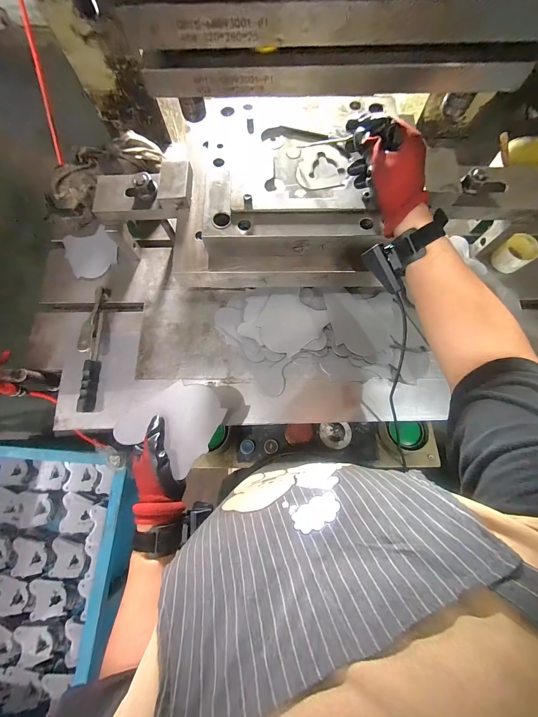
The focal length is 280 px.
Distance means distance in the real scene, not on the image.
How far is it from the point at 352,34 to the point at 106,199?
1.582ft

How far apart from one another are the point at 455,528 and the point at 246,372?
1.377 feet

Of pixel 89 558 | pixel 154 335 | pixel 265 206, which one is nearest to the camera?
pixel 265 206

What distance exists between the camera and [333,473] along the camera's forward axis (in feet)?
0.951

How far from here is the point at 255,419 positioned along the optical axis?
1.789ft

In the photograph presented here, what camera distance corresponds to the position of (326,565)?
0.217m

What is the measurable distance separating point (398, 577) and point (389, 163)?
391mm

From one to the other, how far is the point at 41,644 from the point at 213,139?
68.29 inches

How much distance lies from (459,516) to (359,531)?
0.072m

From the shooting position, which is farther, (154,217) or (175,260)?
(154,217)

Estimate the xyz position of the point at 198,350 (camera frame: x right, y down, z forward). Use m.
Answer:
(-0.147, -0.016, 0.586)

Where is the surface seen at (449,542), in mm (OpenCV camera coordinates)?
(123, 125, 190)

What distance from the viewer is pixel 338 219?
437 millimetres

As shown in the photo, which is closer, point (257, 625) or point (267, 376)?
point (257, 625)

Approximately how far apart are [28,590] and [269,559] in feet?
4.881

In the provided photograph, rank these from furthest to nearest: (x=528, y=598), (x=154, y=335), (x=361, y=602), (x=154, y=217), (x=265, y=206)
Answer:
(x=154, y=335)
(x=154, y=217)
(x=265, y=206)
(x=361, y=602)
(x=528, y=598)

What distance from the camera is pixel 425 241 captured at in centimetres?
32.4

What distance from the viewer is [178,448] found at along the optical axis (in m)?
0.422

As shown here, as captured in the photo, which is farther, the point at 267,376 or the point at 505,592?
the point at 267,376

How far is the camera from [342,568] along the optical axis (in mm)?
210

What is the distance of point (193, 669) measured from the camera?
0.186m

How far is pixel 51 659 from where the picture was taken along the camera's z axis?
1.051m

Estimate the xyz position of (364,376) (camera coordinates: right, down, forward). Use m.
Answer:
(0.191, 0.036, 0.560)
